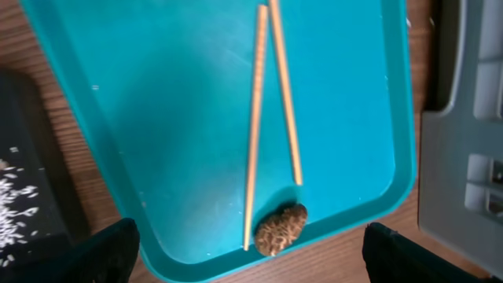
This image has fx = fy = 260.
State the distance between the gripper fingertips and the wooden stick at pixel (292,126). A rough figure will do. approx 7 inches
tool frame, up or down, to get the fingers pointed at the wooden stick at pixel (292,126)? You'd move down.
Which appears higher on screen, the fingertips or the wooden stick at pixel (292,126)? In the picture, the wooden stick at pixel (292,126) appears higher than the fingertips.
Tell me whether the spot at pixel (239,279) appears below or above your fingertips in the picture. In the picture, the spot at pixel (239,279) is below the fingertips.
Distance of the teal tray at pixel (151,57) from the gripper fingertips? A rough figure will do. I'd put it at 7 inches.
